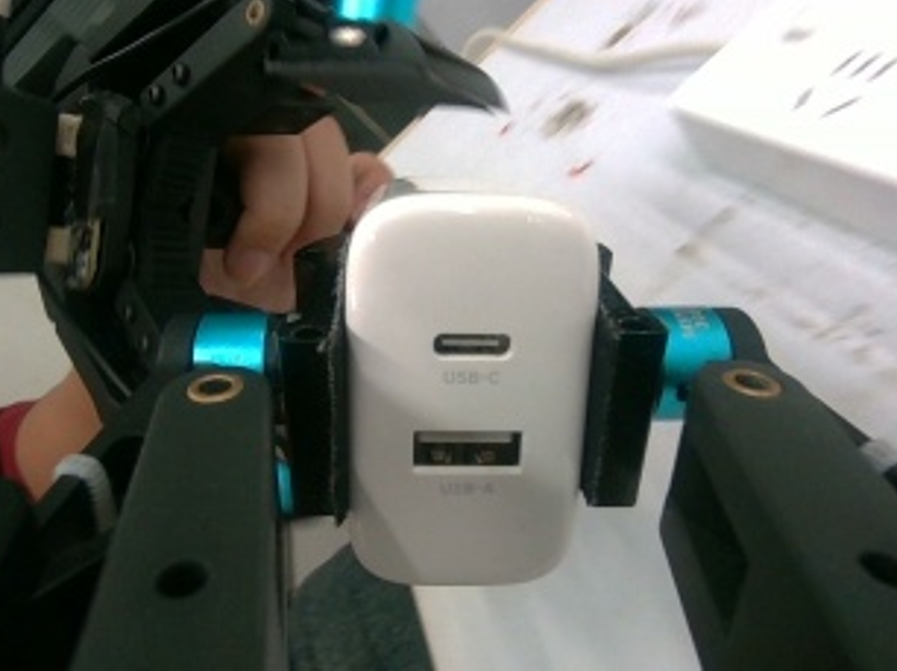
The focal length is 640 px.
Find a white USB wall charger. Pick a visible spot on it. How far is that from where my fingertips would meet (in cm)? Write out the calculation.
Where the fingertips would meet: at (445, 355), depth: about 11.2 cm
White USB wall charger: at (473, 262), depth: about 8.8 cm
Forward = object depth - fingertip depth = 8.8 - 11.2 = -2.4 cm
Right of the fingertips: about 0.2 cm
Down from the fingertips: about -1.4 cm
Distance = sqrt(forward^2 + right^2 + down^2) = sqrt((-2.4)^2 + 0.2^2 + (-1.4)^2) = 2.8 cm
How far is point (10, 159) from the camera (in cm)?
15.2
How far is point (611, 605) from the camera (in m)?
0.163
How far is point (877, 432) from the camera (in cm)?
14.5
